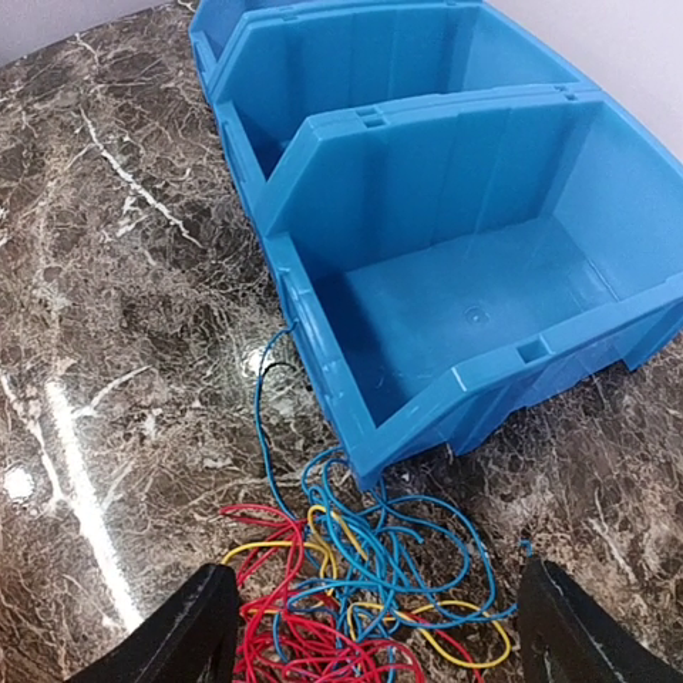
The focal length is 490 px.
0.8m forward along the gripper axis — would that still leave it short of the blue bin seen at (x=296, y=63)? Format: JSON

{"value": false}

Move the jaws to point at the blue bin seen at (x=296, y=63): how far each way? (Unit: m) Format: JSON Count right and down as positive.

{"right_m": -0.062, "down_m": -0.138}

